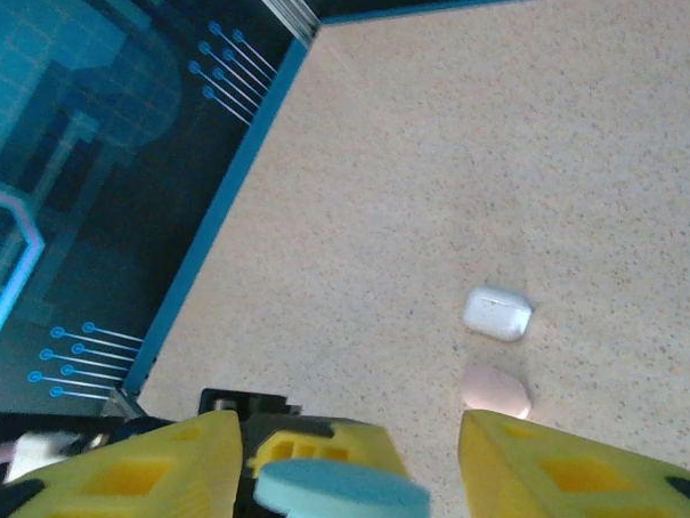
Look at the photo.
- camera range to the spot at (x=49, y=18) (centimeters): 57.4
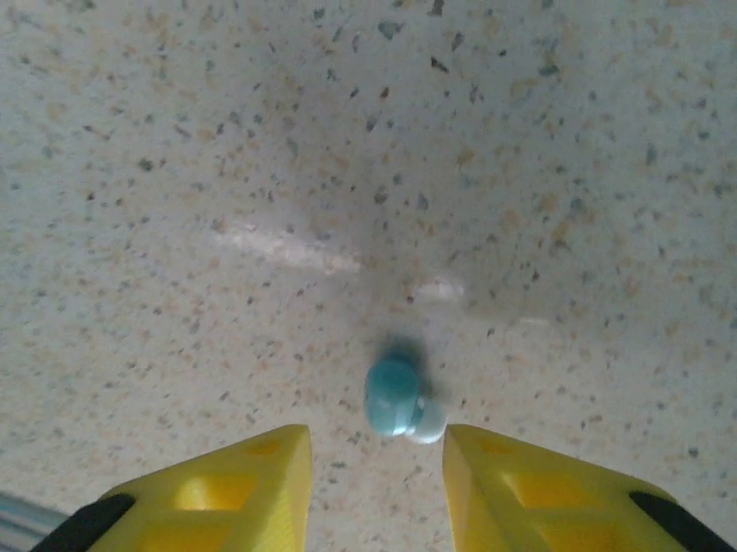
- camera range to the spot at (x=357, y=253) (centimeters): 11.3
